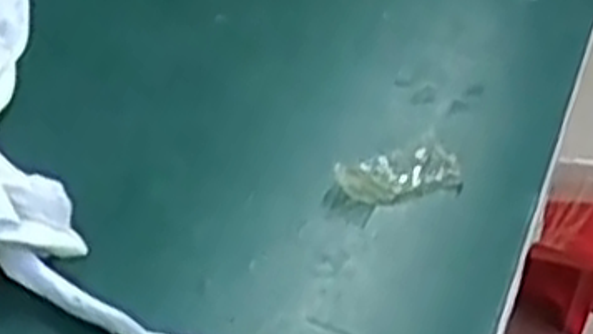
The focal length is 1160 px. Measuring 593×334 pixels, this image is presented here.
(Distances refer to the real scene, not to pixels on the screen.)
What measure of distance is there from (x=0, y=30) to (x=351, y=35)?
180mm

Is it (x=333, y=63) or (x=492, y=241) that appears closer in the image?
(x=492, y=241)

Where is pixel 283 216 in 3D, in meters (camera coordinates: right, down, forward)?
(-0.006, 0.022, 0.525)

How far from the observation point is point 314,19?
619mm

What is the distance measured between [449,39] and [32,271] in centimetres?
27.6

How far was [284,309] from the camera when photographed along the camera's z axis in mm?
478

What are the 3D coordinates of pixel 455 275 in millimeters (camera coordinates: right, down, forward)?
(69, 47, 506)

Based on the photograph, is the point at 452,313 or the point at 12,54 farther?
the point at 12,54

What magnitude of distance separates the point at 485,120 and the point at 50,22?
223 mm

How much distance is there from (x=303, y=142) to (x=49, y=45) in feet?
0.469

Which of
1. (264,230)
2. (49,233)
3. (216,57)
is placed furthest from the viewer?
(216,57)

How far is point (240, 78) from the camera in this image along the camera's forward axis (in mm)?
560

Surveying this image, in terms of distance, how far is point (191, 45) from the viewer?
1.923 feet

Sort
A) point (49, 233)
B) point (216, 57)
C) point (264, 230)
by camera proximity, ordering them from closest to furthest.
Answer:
point (49, 233) < point (264, 230) < point (216, 57)

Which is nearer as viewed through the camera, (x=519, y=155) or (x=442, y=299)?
(x=442, y=299)

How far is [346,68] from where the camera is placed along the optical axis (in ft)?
1.917

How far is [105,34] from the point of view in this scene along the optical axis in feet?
1.877

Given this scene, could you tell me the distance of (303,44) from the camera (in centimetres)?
60.1

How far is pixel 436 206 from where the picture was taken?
0.532 metres

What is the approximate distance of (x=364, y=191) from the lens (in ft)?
1.733

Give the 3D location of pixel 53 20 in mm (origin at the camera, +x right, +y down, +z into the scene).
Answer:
(-122, -74, 583)

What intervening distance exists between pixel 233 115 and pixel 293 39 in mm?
76

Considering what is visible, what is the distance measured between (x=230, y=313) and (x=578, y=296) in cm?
86.8
